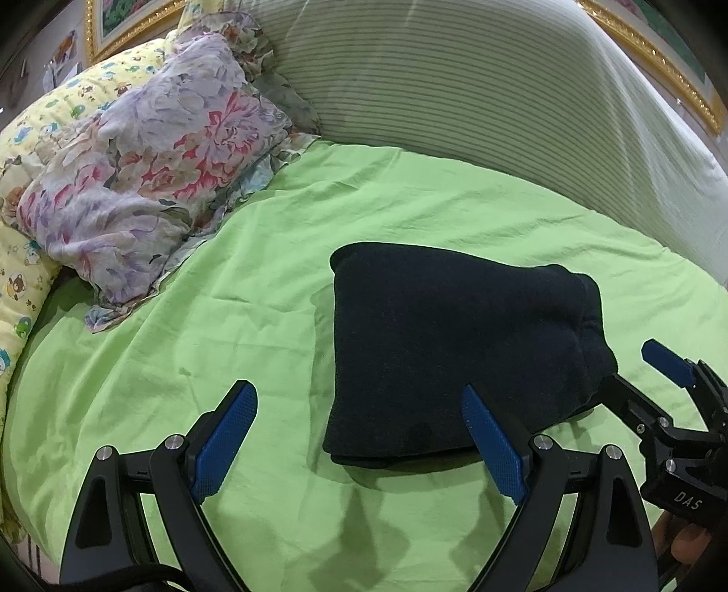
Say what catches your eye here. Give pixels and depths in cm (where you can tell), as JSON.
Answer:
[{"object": "green bed sheet", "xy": [227, 354], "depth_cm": 23.9}, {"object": "striped green-white bolster", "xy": [478, 86], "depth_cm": 28.3}, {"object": "yellow cartoon-print pillow", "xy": [27, 254]}, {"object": "dark navy pants", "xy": [454, 346], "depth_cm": 17.3}, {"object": "floral pillow", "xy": [150, 177], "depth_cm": 24.3}]

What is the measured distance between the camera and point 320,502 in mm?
172

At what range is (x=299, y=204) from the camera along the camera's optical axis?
0.345m

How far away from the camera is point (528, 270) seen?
0.202m

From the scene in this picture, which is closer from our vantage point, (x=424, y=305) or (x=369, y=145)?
(x=424, y=305)

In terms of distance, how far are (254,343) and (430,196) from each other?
0.295 metres

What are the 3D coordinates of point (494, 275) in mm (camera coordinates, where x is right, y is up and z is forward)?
(102, 22, 192)

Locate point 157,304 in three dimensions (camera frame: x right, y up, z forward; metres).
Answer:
(-0.214, 0.000, 0.238)

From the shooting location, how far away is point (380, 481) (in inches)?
7.25

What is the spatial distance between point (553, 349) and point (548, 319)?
2.4 centimetres

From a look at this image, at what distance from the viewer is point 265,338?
0.253 meters

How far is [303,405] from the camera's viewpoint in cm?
22.1

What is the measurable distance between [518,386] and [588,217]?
403mm

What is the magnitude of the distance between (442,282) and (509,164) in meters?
0.348

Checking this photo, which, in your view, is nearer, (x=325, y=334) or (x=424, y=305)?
(x=424, y=305)

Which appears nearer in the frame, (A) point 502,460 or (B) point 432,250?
(A) point 502,460

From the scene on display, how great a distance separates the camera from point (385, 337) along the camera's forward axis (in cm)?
17.7

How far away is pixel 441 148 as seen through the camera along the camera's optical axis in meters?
0.393
